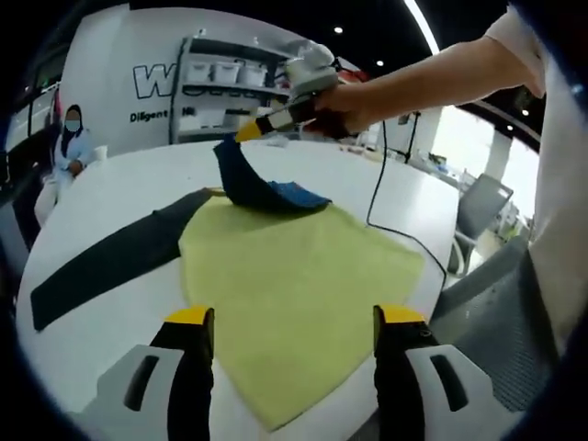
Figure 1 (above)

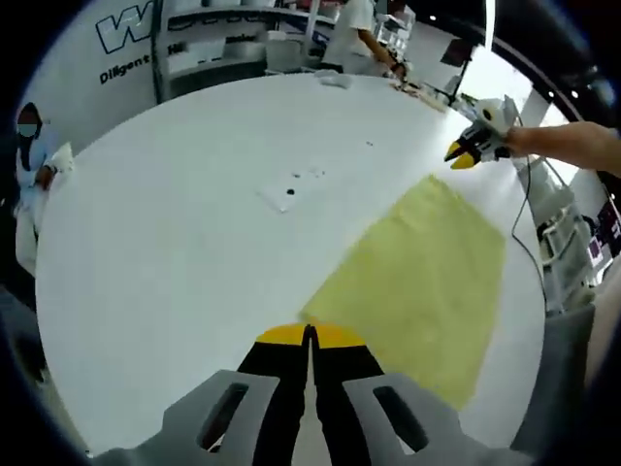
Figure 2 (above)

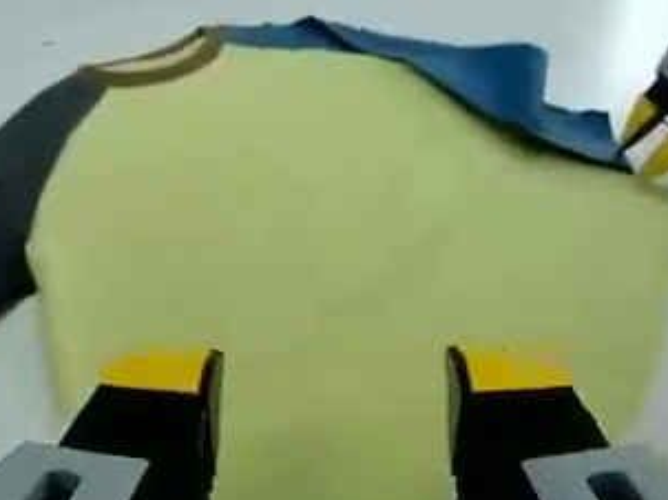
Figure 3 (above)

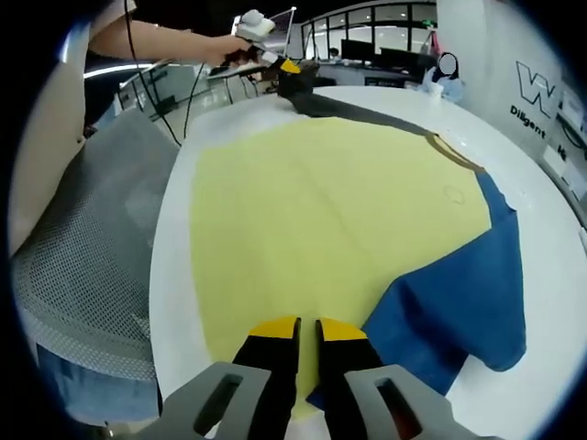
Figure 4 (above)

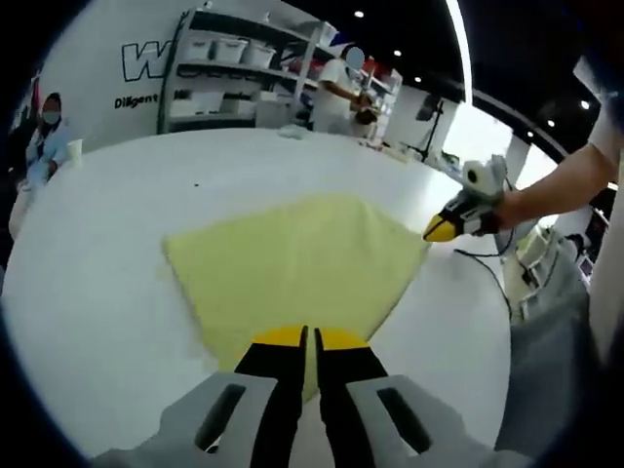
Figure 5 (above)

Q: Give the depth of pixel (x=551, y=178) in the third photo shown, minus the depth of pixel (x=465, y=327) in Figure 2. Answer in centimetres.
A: 11.1 cm.
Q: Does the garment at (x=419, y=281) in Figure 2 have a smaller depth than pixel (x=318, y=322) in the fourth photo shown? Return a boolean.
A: False
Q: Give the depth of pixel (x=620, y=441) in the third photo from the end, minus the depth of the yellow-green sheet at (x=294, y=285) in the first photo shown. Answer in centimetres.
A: -6.2 cm.
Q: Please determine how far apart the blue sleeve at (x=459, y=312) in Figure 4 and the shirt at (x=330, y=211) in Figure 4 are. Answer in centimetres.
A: Roughly 14.2 cm.
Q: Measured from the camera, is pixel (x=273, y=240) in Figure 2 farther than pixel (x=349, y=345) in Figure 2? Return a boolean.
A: True
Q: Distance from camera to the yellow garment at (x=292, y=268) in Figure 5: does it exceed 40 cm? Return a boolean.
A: False
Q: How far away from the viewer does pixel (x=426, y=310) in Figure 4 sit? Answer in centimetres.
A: Roughly 9.9 cm.
